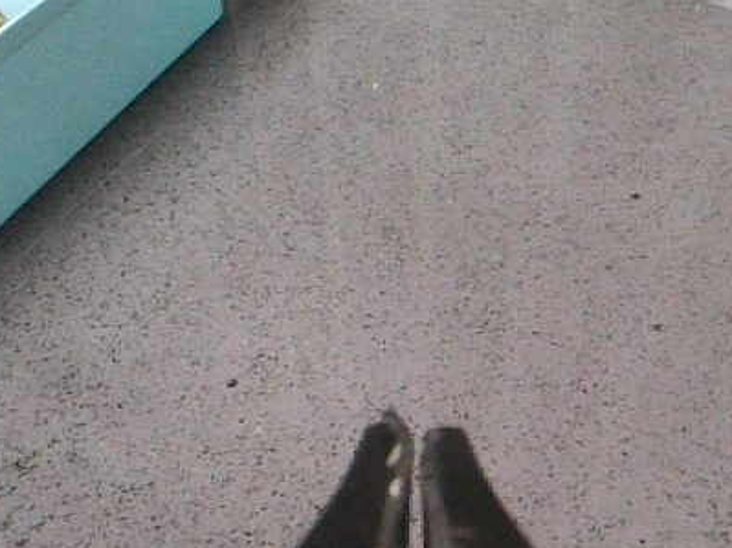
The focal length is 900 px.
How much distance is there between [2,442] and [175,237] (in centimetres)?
13.2

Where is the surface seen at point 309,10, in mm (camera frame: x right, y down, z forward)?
(-39, -182, 617)

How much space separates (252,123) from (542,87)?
0.595 feet

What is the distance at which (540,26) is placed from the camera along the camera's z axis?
59.6 cm

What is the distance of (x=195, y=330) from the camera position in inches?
17.37

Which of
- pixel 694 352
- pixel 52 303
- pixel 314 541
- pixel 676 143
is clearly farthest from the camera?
pixel 676 143

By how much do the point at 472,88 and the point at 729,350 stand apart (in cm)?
23.0

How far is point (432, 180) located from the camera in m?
0.504

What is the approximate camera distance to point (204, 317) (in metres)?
0.446

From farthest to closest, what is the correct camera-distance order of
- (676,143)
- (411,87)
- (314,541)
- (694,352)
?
(411,87)
(676,143)
(694,352)
(314,541)

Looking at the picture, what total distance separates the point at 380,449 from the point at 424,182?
402 mm

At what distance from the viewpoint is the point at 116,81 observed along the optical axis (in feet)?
1.734

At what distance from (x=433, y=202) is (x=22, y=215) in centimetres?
22.0

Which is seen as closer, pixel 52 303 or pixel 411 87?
pixel 52 303

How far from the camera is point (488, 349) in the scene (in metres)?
0.427

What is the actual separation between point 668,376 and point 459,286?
0.110 m

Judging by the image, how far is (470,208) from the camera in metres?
0.489

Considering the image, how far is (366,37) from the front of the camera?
0.595m

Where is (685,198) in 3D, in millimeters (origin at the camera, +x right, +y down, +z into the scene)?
(176, -41, 486)

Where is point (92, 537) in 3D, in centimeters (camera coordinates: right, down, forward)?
(-10.9, 10.6, 37.5)

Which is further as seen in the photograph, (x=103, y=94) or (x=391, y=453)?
(x=103, y=94)

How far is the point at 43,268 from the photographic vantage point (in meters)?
0.469

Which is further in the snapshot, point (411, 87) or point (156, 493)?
point (411, 87)
